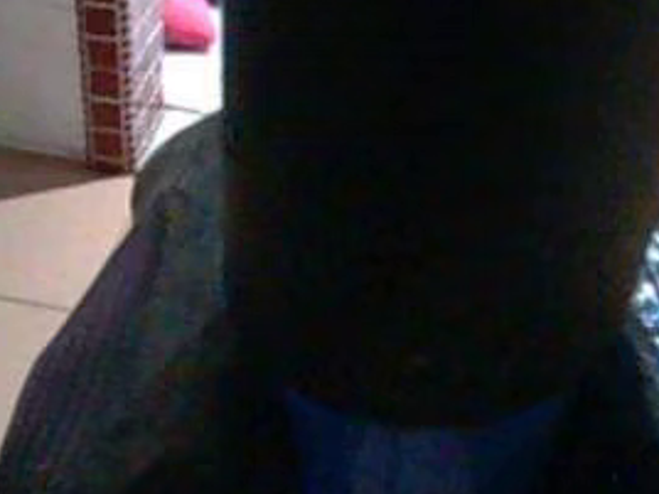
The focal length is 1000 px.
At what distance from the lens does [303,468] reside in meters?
0.070

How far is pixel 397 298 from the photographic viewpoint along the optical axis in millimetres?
57

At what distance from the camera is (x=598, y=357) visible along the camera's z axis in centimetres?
6.6

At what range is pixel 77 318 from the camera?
0.069 meters

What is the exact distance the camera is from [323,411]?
65 millimetres

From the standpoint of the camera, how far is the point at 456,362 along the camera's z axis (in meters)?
0.060

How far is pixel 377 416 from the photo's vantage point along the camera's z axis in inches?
2.48

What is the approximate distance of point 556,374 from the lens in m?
0.063

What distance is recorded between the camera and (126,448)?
5.9 cm
